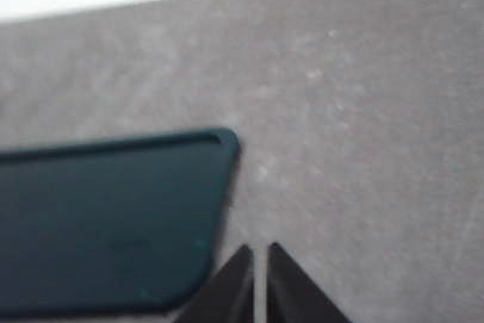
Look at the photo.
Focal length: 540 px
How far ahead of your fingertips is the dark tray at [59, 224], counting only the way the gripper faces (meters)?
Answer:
around 0.198 meters
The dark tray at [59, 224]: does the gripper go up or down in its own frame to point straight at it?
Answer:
down
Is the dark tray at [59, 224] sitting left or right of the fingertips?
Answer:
left
